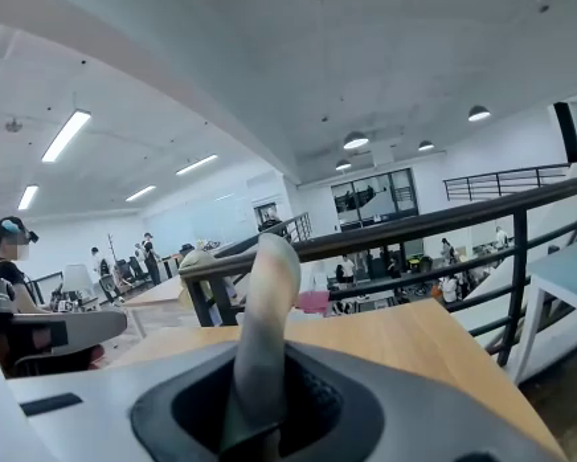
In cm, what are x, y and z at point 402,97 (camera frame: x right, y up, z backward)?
(277.6, 316.8, -402.1)

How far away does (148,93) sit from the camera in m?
2.405

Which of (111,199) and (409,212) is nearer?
(111,199)

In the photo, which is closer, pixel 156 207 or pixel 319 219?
pixel 156 207

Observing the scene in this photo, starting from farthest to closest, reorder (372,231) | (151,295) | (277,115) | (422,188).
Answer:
(422,188)
(277,115)
(151,295)
(372,231)

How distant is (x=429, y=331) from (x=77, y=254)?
6737 millimetres

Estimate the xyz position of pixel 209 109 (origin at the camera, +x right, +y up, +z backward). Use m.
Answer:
(-0.629, 1.032, -1.447)

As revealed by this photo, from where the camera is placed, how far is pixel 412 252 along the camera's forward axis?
6665 millimetres

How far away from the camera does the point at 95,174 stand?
3.764 metres

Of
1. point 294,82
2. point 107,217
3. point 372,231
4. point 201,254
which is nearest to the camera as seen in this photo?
point 372,231

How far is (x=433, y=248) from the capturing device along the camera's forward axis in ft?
19.931

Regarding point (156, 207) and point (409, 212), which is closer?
point (156, 207)

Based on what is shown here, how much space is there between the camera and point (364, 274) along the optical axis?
280.26 inches

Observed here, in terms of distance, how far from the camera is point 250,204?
5181mm

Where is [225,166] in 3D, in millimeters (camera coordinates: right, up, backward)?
(-1714, 1829, -5233)

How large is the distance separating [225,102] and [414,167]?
685.7cm

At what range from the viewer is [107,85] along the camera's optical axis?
1800mm

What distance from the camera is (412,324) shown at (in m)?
0.496

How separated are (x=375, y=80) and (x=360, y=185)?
147.23 inches

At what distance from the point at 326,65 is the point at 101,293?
7.494 metres

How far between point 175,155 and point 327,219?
518.7cm

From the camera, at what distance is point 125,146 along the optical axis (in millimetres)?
3384

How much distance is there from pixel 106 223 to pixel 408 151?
393.76 inches
